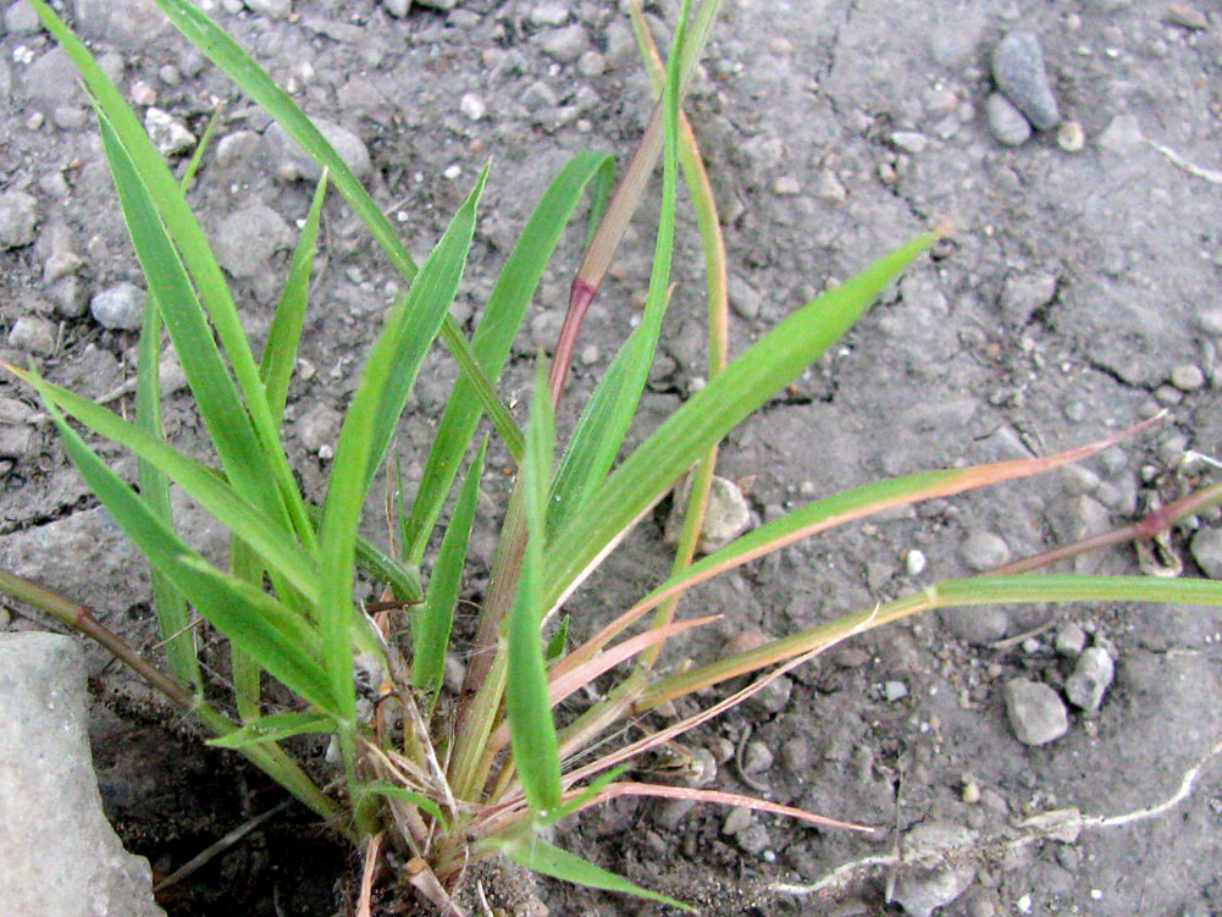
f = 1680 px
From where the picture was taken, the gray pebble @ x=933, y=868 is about 10.3 inches away.
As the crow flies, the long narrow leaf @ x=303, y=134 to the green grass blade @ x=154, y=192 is 1.5 inches.
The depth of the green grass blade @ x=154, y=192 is 8.3 inches.
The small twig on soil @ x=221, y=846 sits 10.2 inches from the camera.
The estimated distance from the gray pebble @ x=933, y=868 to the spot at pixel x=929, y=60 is 5.8 inches.
